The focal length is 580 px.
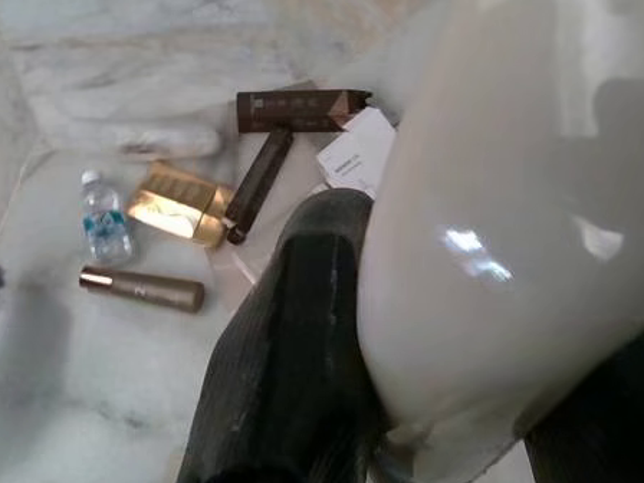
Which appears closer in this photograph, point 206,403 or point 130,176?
point 206,403

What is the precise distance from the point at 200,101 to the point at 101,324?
0.350m

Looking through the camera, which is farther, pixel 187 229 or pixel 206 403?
pixel 187 229

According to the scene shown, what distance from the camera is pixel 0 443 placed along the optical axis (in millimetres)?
723

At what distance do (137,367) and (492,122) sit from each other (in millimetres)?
760

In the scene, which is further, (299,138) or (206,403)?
(299,138)

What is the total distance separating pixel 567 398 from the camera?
2.47 inches

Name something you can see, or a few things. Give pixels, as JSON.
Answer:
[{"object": "dustpan handle", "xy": [559, 145]}]

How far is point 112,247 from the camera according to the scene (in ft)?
2.578

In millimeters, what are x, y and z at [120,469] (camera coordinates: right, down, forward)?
(-241, 271, 721)

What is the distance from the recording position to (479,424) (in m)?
0.066

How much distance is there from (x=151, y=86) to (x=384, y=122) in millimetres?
364

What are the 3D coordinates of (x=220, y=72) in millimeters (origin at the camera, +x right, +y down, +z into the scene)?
(-158, -262, 892)

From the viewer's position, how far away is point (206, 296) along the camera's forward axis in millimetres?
790

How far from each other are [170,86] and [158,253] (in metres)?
0.263

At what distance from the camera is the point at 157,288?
2.494ft

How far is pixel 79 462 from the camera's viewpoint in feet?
2.368

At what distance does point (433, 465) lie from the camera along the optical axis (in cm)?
7.7
